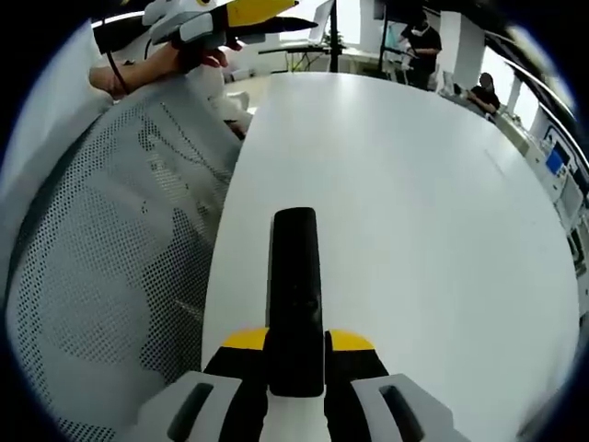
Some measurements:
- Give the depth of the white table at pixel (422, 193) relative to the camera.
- approximately 0.201 m
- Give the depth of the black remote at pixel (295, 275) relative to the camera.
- approximately 0.136 m
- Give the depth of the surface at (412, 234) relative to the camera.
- approximately 0.173 m
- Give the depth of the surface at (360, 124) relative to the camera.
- approximately 0.285 m
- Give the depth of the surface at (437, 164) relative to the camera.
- approximately 0.233 m
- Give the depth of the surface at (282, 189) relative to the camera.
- approximately 0.207 m
